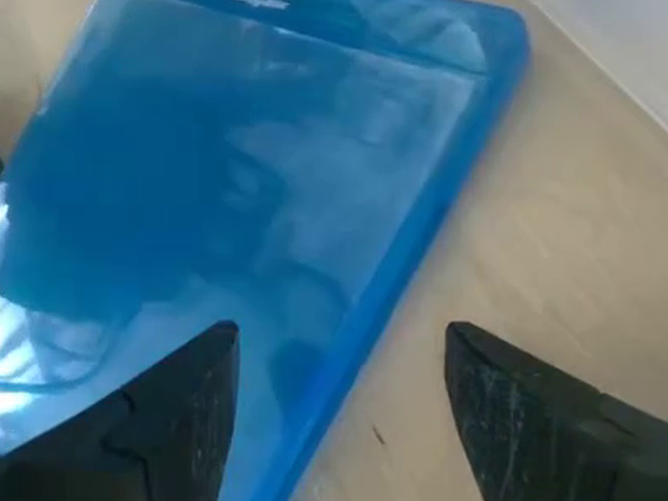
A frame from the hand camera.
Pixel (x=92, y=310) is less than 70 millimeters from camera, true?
Nope.
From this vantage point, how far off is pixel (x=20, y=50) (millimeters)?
Roughly 208 millimeters.
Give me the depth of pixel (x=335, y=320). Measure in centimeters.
Roughly 11.8 centimeters.
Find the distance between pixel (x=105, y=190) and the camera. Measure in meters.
Roughly 0.151 meters.
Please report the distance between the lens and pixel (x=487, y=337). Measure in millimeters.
Roughly 101 millimeters.
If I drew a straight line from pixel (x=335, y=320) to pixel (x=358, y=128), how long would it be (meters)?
Roughly 0.045 meters.
